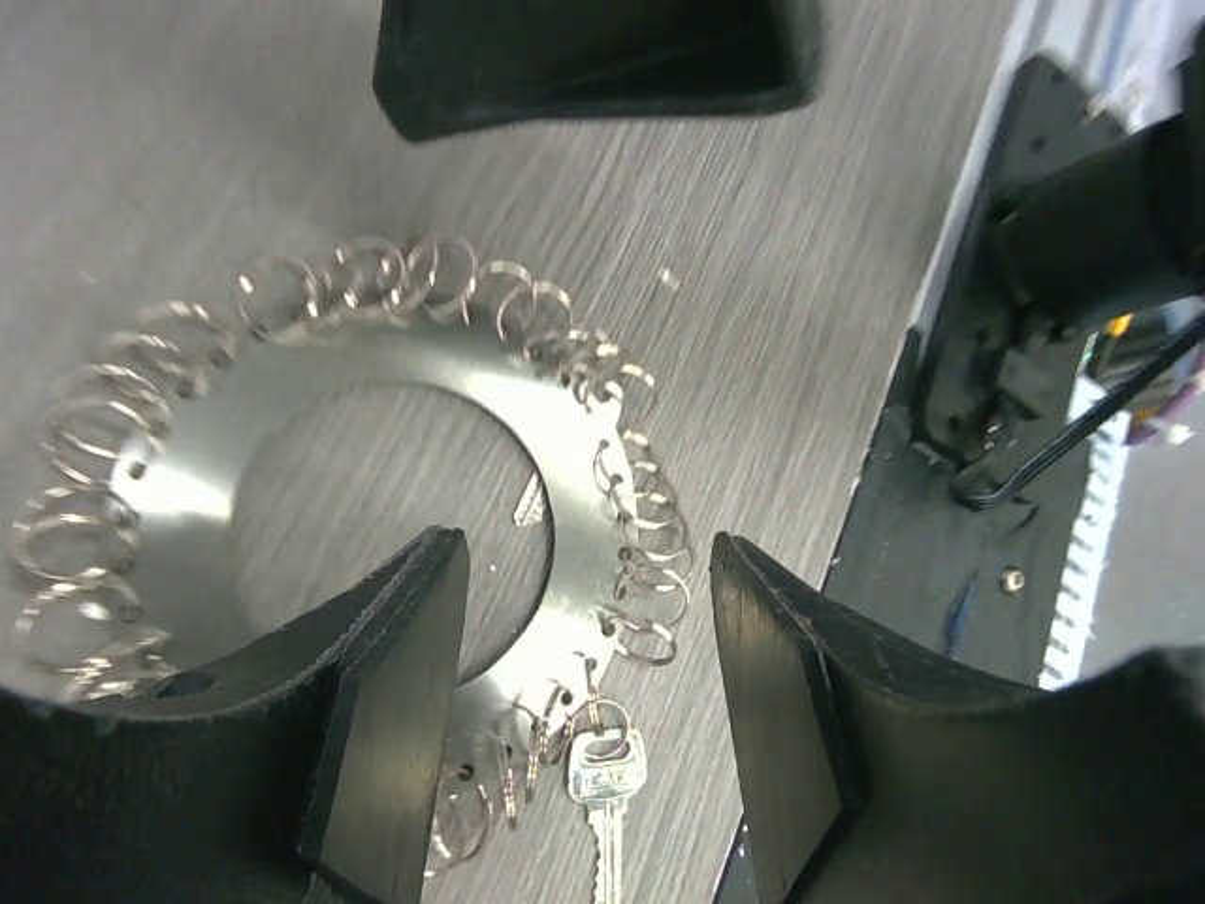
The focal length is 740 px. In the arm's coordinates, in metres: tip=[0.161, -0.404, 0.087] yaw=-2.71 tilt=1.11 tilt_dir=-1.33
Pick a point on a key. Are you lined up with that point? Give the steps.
Key: pixel (607, 776)
Where the gripper would land, going straight down: (503, 562)
Offset right in the image ≈ 0.033 m
Offset up in the image ≈ -0.062 m
Image right, in the arm's axes = (cos(yaw), sin(yaw)) = (cos(-2.71), sin(-2.71)) = (-0.908, -0.418)
Image up, in the arm's axes = (-sin(yaw), cos(yaw)) = (0.418, -0.908)
Move = offset right × image right + offset up × image up = 0.033 × (-0.908, -0.418) + (-0.062) × (0.418, -0.908) = (-0.056, 0.043) m
Goal = tip + move = (0.161, -0.404) + (-0.056, 0.043) = (0.105, -0.361) m
Length of the move = √((-0.056)² + 0.043²) = 0.071 m
Lined up (within 0.02 m)? 0.071 ≥ 0.02, so no
